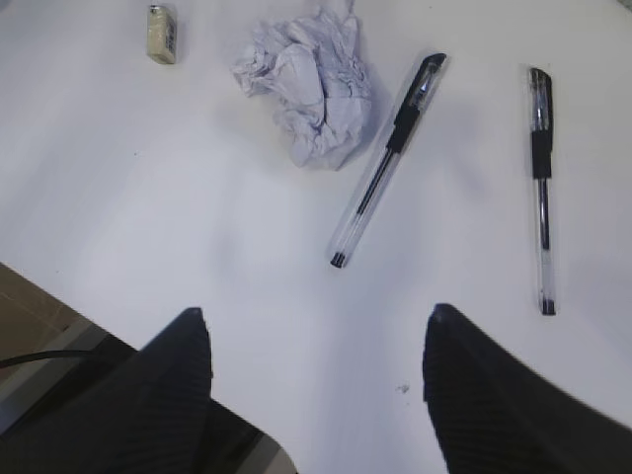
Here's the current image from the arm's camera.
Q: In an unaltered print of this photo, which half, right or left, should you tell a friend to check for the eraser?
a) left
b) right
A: a
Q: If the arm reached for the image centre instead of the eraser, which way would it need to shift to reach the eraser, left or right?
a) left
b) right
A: a
